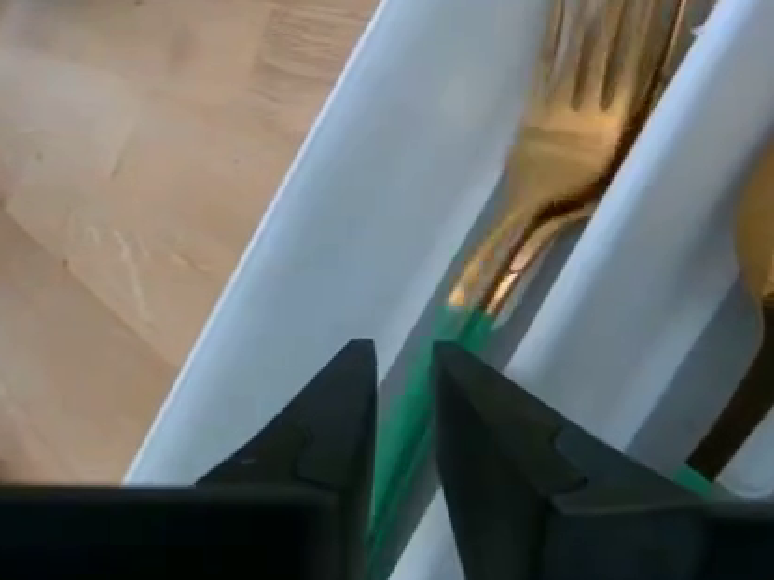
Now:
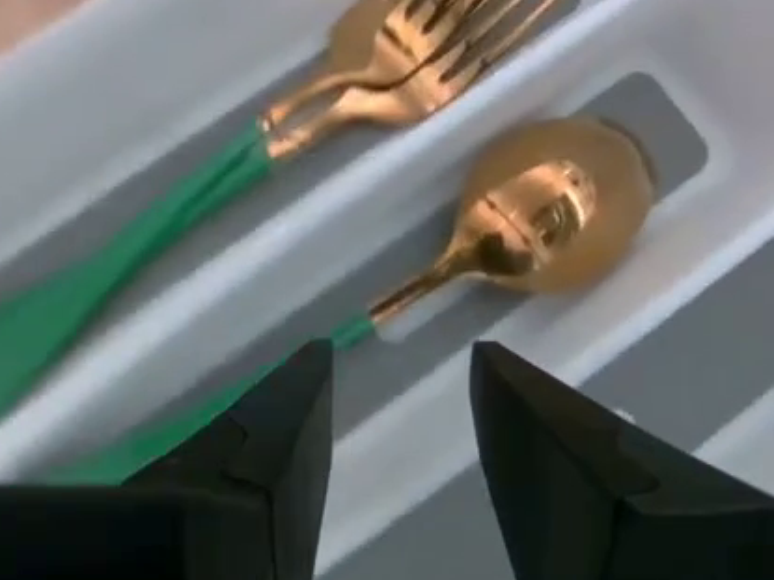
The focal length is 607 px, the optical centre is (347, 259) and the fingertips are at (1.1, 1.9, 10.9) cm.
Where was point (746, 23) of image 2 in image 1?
out of view
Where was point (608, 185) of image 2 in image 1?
out of view
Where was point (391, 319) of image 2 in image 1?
[732, 466]
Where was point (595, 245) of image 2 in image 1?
out of view
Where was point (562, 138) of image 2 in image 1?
out of view
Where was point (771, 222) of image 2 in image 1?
out of view
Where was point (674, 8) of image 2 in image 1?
out of view
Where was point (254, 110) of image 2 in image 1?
[453, 279]
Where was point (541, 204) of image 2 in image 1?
out of view
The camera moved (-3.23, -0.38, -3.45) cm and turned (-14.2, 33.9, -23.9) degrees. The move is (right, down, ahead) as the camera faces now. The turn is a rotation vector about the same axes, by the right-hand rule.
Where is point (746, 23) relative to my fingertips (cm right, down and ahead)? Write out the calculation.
Same point in image 1: out of view, so can't triangulate
Depth by eye ≈ 14.5 cm
Right of the camera ≈ 9.7 cm
Down from the camera ≈ -5.7 cm
Offset = (right, down, depth) - fingertips = (9.7, -5.7, 14.5) - (1.1, 1.9, 10.9) = (8.6, -7.6, 3.6) cm
Between the fingers? no
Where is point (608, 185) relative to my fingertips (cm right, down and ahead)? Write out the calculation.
Same point in image 1: out of view, so can't triangulate
Depth by eye ≈ 16.1 cm
Right of the camera = (x - centre x) · depth / focal length = (608 - 347) · 16.1 / 607 = 6.9 cm
Down from the camera = (y - centre y) · depth / focal length = (185 - 259) · 16.1 / 607 = -2.0 cm
Offset = (right, down, depth) - fingertips = (6.9, -2.0, 16.1) - (1.1, 1.9, 10.9) = (5.8, -3.9, 5.2) cm
Between the fingers? no
